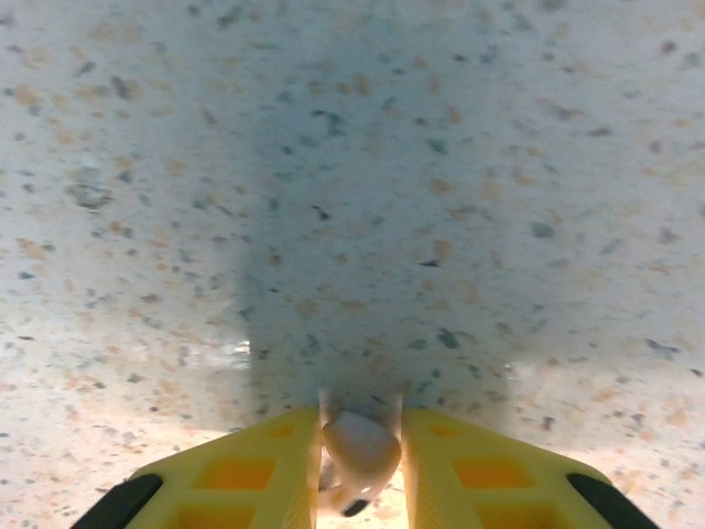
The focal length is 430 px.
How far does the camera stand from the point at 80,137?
0.07 m

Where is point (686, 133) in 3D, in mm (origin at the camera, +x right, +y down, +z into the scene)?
(53, -21, 68)

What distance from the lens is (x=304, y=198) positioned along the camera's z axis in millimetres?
76

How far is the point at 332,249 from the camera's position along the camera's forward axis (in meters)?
0.08

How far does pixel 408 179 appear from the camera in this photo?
7.3 centimetres

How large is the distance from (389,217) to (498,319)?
0.094ft

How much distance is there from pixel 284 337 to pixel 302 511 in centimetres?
3.2

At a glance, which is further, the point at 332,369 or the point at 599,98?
the point at 332,369

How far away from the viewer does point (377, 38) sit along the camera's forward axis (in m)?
0.07

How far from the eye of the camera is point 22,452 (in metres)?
0.10

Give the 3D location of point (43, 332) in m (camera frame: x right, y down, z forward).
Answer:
(-0.066, 0.013, 0.091)

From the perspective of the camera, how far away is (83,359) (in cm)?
9.3

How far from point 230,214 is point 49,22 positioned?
4.1 cm

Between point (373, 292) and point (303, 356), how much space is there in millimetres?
20

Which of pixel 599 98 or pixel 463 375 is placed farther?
pixel 463 375

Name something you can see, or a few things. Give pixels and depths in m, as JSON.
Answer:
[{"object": "tabletop", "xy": [463, 165], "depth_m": 0.072}]

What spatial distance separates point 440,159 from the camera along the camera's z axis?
0.236ft
